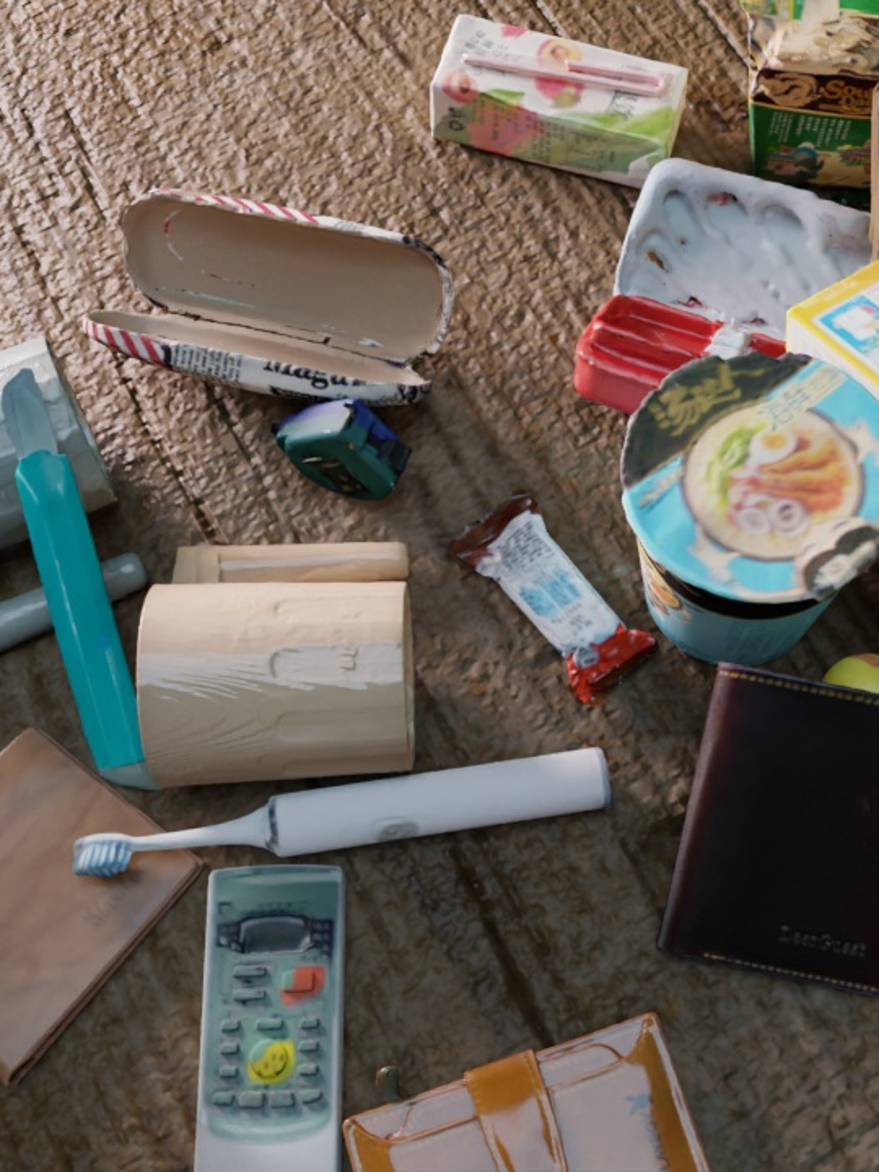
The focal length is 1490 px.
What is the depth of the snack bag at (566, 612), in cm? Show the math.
Endpoints: (484, 518), (622, 676)
Real span ≈ 9.3 cm
Span in the image = √((622 - 484)² + (676 - 518)²) = 210 px
Depth = focal length · real span / span in the image = 1490 · 9.3 / 210 = 66.0 cm
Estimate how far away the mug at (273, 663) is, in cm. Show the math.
Endpoints: (134, 665), (413, 663)
Real span ≈ 11.8 cm
Span in the image = √((413 - 134)² + (665 - 663)²) = 279 px
Depth = focal length · real span / span in the image = 1490 · 11.8 / 279 = 63.0 cm
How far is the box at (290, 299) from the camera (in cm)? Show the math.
Endpoints: (125, 264), (445, 336)
Real span ≈ 15.0 cm
Span in the image = √((445 - 125)² + (336 - 264)²) = 328 px
Depth = focal length · real span / span in the image = 1490 · 15.0 / 328 = 68.1 cm
